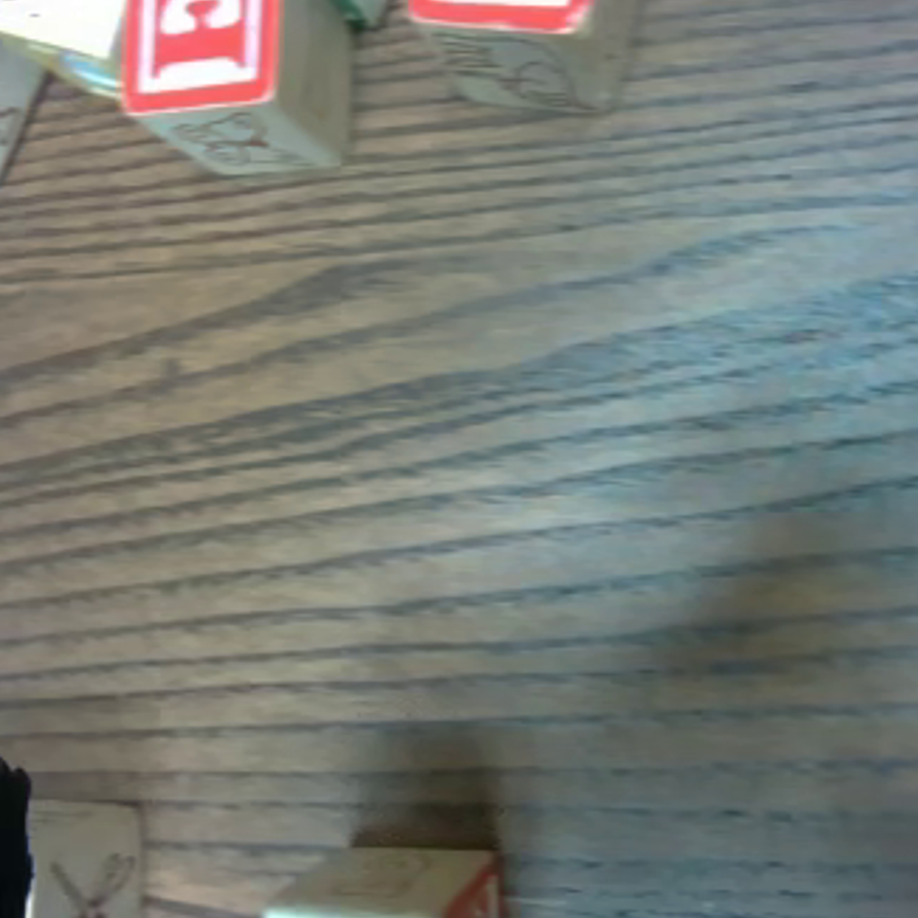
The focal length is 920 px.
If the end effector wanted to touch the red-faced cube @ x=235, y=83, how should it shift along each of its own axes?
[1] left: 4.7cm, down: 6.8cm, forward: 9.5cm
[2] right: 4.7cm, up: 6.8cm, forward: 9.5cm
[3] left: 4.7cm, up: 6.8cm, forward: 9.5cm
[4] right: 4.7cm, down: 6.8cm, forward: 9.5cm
3
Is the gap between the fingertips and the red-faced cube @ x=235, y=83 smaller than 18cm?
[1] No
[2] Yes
2
